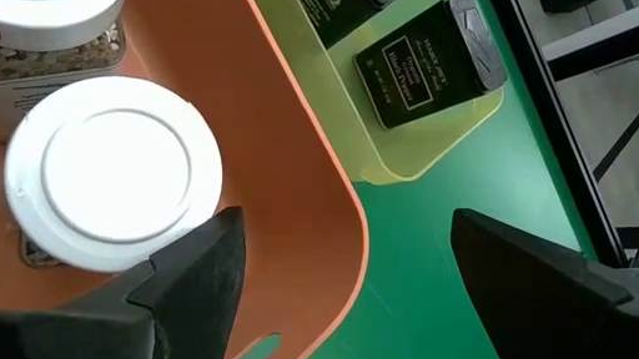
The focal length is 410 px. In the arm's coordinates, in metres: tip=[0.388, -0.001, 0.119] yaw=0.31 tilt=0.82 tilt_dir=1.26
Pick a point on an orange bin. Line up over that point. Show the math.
Orange bin: pixel (312, 198)
Spot straight below the gripper: (215, 245)
Gap right in the picture ≈ 0.023 m
Gap up in the picture ≈ 0.018 m
Picture right, in the arm's axes = (cos(yaw), sin(yaw)) = (cos(0.31), sin(0.31)) = (0.952, 0.305)
Picture up, in the arm's axes = (-sin(yaw), cos(yaw)) = (-0.305, 0.952)
Move = gap right × picture right + gap up × picture up = 0.023 × (0.952, 0.305) + 0.018 × (-0.305, 0.952) = (0.016, 0.024) m
Goal = tip + move = (0.388, -0.001) + (0.016, 0.024) = (0.404, 0.023) m
Length of the move = √(0.016² + 0.024²) = 0.029 m
Lined up before the move (within 0.02 m)? 0.029 ≥ 0.02, so no
